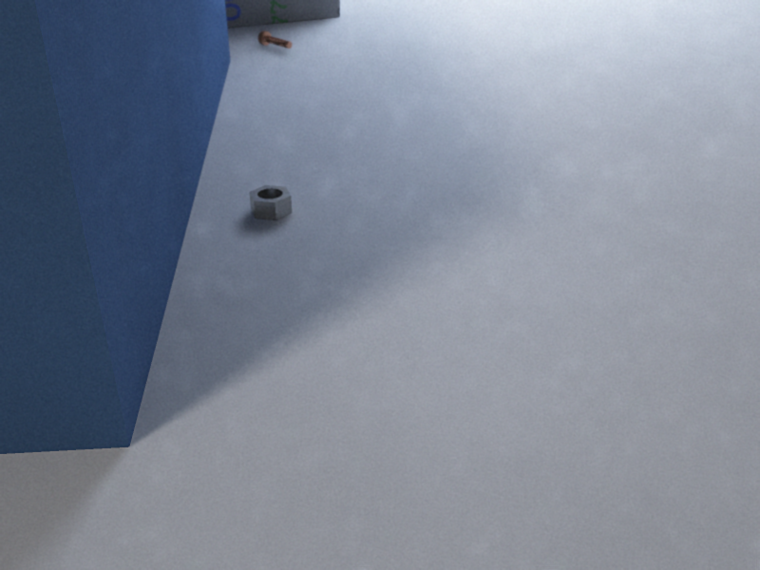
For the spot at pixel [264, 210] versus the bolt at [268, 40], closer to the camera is the spot at pixel [264, 210].
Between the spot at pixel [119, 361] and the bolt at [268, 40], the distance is 12.6 inches.
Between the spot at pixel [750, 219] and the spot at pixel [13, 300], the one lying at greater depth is the spot at pixel [750, 219].
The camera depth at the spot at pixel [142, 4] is 8.4 inches.
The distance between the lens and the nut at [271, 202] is 10.7 inches.
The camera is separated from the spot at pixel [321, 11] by 20.1 inches.
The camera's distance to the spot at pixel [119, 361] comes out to 6.9 inches.
